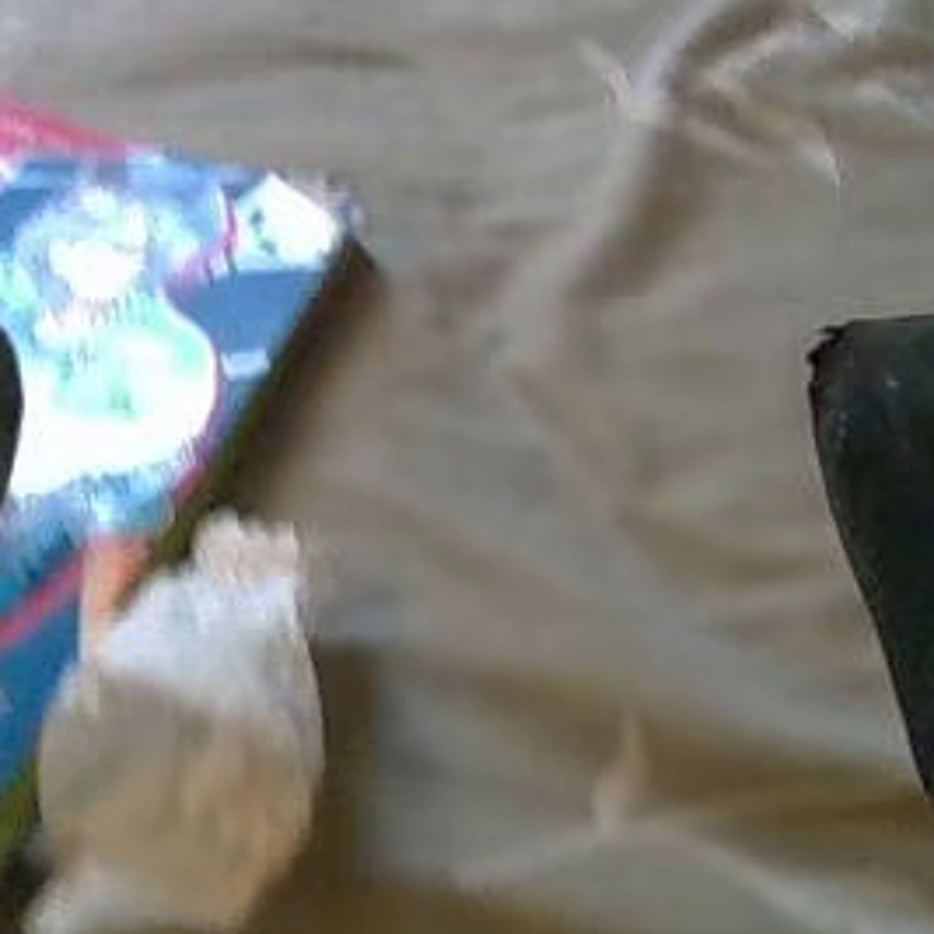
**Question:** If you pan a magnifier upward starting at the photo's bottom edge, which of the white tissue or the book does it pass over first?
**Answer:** the white tissue

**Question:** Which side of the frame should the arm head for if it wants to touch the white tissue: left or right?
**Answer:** left

